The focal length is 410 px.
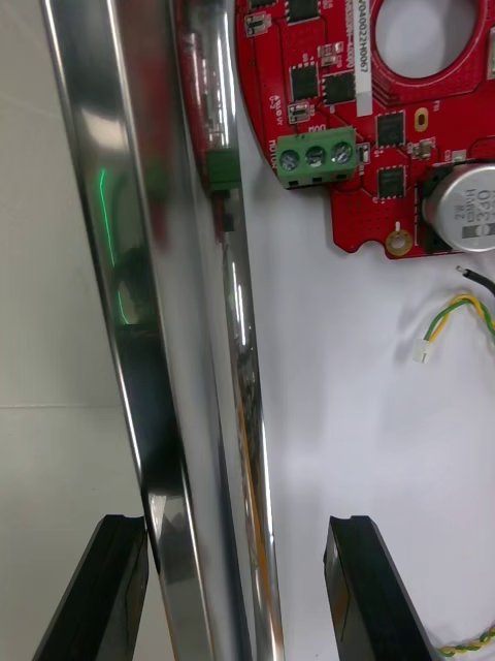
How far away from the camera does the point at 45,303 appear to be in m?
0.108

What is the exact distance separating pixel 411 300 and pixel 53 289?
0.093 m

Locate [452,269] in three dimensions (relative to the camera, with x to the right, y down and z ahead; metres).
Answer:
(0.053, -0.015, 0.101)

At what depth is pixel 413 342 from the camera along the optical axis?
109mm

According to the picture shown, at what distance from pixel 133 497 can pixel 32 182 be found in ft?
0.316

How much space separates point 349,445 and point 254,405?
3.7 centimetres

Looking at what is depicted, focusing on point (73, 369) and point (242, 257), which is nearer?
point (242, 257)

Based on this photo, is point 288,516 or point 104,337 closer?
point 104,337

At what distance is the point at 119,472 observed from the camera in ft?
0.416

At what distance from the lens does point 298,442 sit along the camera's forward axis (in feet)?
0.397

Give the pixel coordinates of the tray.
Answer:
[155,310]

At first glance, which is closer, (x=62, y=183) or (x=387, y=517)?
(x=62, y=183)

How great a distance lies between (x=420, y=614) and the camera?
14.8 centimetres

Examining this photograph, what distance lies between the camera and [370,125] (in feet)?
0.280

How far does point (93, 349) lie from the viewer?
112 mm

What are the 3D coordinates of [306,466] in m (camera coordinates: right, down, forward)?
(0.021, 0.042, 0.124)

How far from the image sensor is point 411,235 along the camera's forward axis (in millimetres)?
92

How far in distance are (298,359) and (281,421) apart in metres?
0.020
